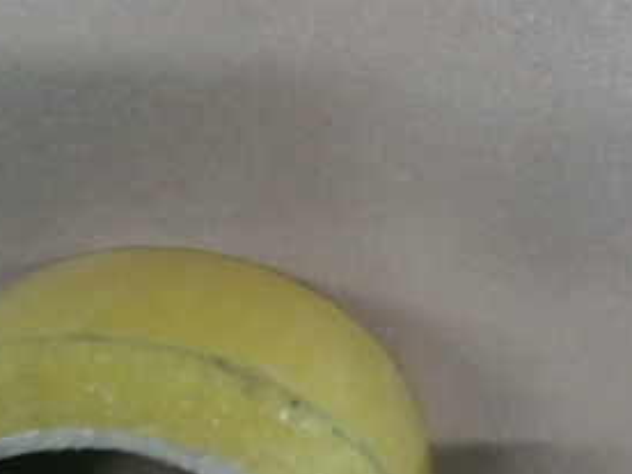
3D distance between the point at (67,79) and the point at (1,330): 0.050 metres
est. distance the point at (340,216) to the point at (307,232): 0.007 metres
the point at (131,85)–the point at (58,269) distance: 0.035 metres
